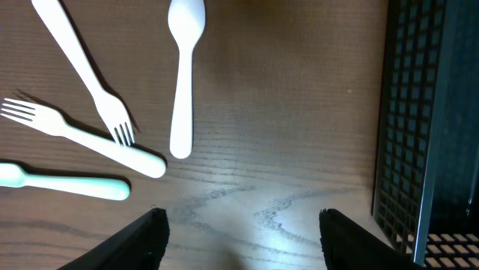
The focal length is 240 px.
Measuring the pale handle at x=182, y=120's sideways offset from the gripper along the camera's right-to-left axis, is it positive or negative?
positive

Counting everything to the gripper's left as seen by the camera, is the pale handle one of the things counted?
yes

